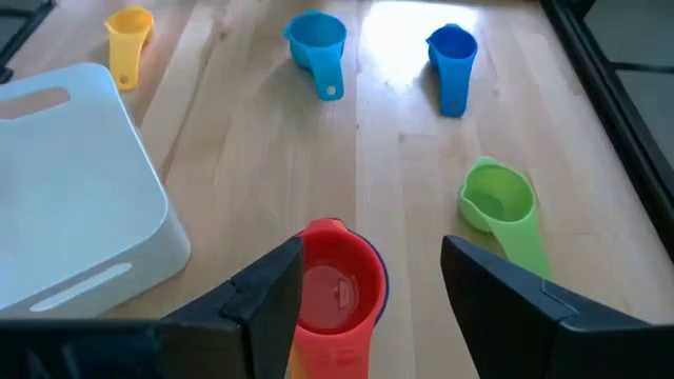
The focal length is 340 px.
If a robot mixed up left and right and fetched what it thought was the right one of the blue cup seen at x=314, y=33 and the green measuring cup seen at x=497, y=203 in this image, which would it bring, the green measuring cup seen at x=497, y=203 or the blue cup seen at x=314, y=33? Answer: the blue cup
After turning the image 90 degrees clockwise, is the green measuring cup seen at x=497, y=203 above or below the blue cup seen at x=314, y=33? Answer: below
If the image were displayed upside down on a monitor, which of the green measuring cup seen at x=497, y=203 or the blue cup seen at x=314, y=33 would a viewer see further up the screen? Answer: the green measuring cup
